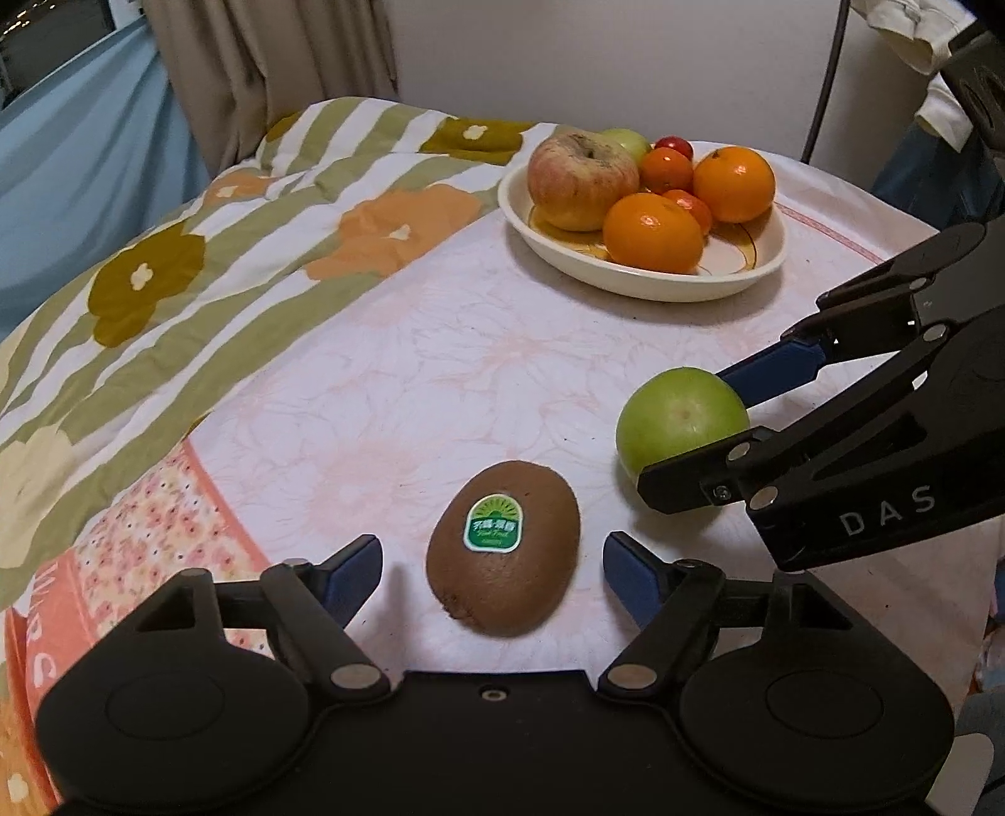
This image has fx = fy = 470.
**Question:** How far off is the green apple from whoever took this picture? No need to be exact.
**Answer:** 6 inches.

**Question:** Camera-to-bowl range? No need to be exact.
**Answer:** 9 inches.

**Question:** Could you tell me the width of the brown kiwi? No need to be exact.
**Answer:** 2 inches.

